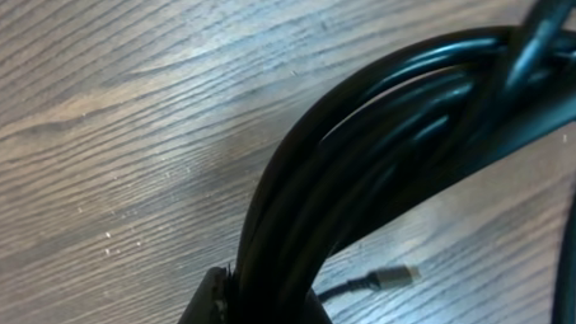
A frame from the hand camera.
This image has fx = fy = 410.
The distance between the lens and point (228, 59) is 24.0 cm.
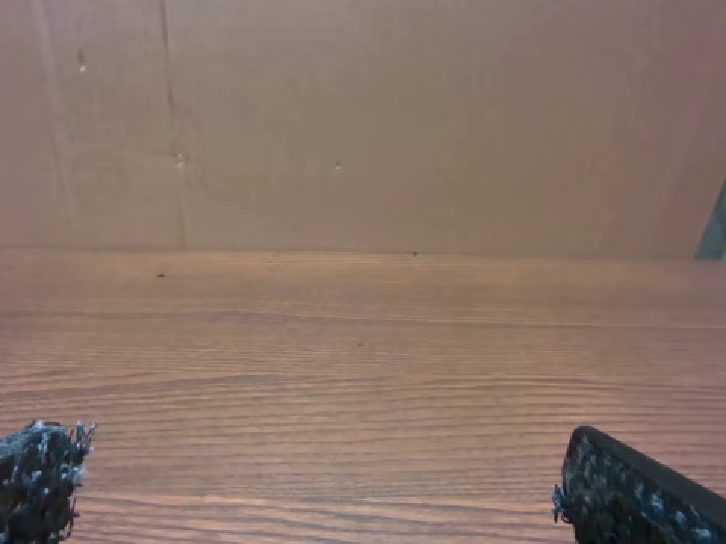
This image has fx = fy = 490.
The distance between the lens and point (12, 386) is 36.9 cm.
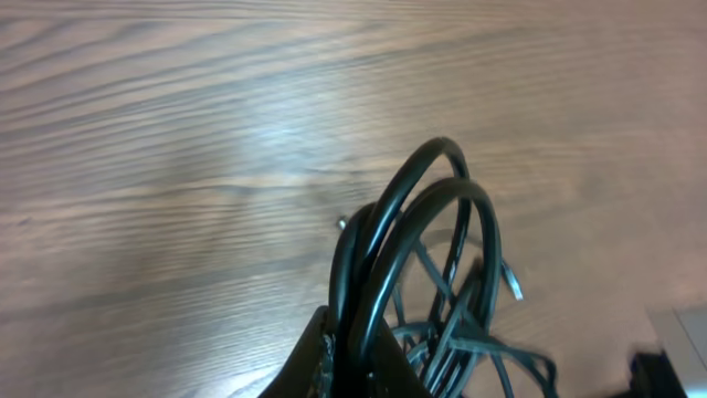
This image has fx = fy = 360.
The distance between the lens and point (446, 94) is 34.2 cm.
